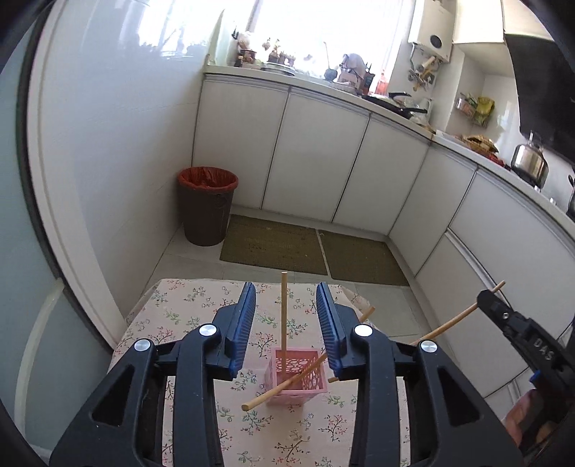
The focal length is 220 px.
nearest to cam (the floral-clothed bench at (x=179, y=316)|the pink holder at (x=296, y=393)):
the pink holder
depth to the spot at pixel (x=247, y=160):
102.0 centimetres
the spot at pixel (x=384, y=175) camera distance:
108.6 centimetres
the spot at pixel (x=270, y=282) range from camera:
89.7 centimetres
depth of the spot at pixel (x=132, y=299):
58.9 centimetres
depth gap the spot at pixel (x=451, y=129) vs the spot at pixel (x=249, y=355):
73.0 centimetres
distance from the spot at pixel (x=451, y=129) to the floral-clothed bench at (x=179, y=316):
178.1 centimetres
